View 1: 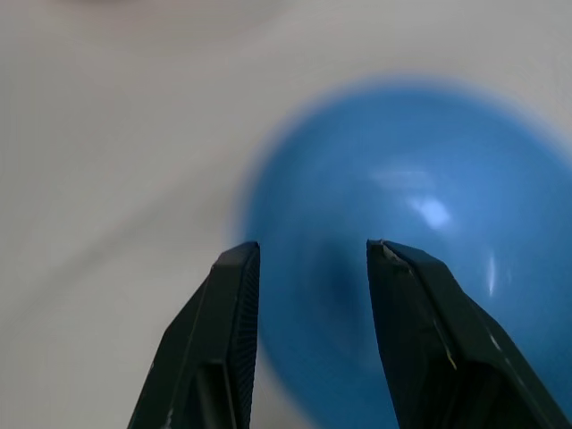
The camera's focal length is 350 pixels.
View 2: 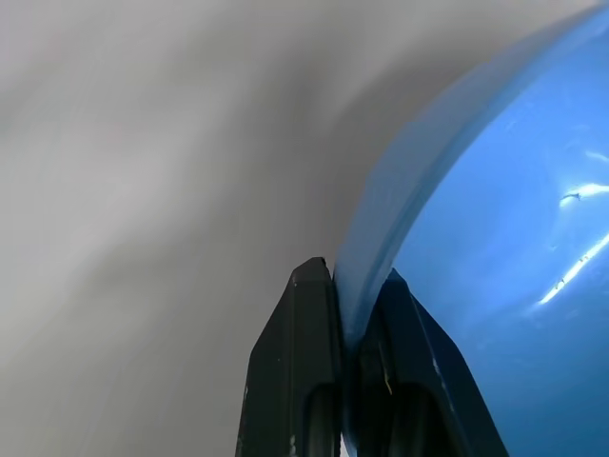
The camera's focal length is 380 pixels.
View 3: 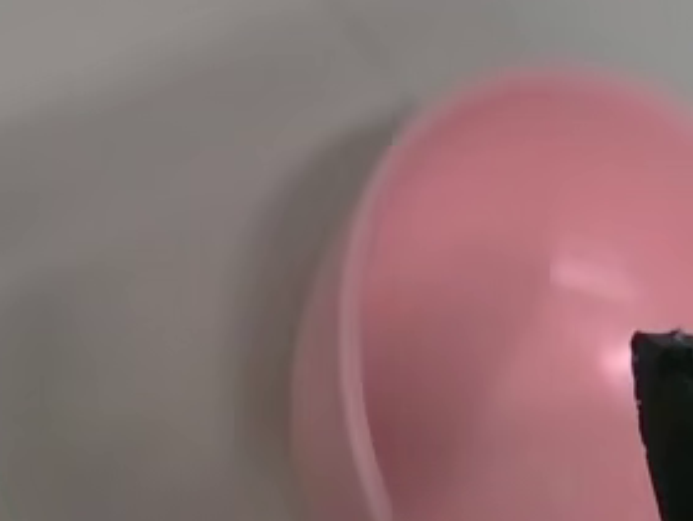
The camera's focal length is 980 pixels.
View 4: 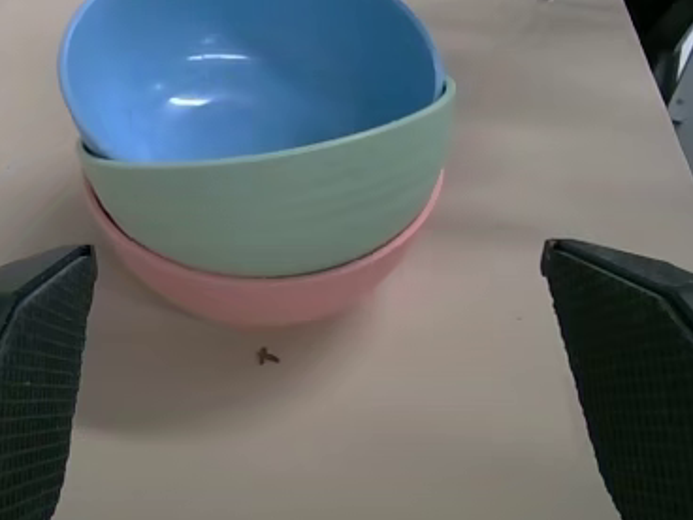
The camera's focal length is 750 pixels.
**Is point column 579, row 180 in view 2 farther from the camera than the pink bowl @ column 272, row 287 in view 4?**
No.

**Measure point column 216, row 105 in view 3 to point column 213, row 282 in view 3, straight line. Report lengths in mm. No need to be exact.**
44 millimetres.

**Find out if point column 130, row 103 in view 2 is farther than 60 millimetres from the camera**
Yes.

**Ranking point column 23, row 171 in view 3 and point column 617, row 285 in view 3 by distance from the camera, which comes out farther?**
Point column 617, row 285 in view 3.

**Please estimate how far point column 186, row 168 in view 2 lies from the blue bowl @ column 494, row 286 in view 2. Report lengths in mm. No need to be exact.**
117 millimetres.

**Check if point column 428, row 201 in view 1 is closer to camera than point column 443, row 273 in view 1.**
No.

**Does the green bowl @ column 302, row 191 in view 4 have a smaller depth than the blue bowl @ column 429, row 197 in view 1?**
No.

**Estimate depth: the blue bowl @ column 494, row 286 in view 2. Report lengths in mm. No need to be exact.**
129 millimetres.

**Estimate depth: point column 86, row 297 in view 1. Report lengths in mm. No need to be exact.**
154 millimetres.

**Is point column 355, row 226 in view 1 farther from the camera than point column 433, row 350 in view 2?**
Yes.

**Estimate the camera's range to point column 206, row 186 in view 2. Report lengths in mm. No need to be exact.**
138 millimetres.

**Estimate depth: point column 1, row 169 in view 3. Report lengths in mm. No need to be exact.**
183 millimetres.

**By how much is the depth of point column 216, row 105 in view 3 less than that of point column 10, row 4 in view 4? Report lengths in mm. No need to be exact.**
238 millimetres.

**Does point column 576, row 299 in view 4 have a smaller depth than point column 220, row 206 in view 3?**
Yes.

